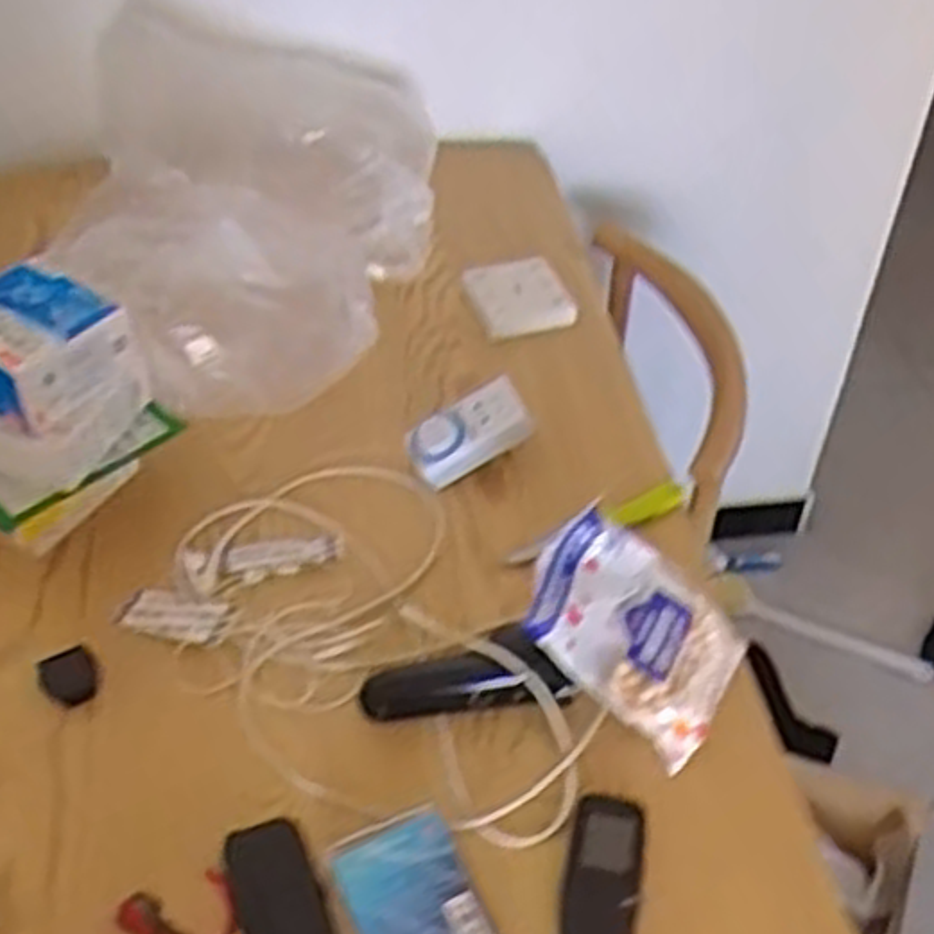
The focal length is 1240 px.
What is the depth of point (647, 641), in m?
0.817
